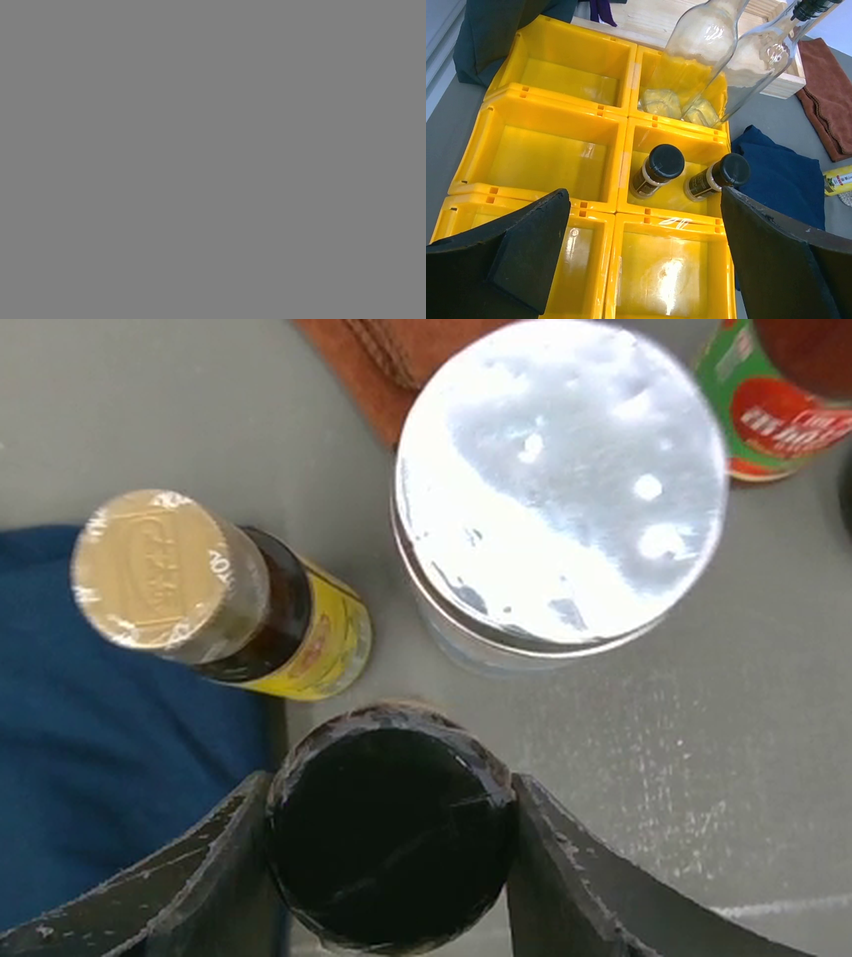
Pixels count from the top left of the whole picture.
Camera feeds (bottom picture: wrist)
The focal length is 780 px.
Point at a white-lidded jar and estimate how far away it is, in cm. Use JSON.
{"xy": [559, 484], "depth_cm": 13.0}
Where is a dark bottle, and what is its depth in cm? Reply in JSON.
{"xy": [391, 888], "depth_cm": 12.2}
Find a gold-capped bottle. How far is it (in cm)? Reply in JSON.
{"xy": [157, 571], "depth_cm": 13.2}
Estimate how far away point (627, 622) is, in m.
0.13
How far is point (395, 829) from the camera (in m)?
0.12
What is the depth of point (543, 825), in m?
0.11
